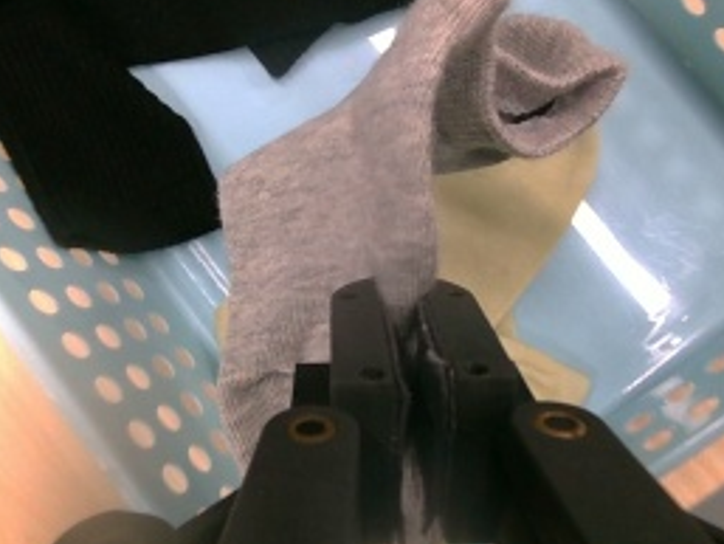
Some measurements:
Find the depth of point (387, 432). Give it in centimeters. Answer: About 7.5 cm from the camera.
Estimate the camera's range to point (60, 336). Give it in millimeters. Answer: Maybe 162 mm.
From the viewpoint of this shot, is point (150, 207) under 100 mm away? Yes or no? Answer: No.
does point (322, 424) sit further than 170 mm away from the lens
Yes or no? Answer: No.
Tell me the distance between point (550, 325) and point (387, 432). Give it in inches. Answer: It's about 5.9 in.
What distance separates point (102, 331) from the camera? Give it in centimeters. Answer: 17.9 cm from the camera.
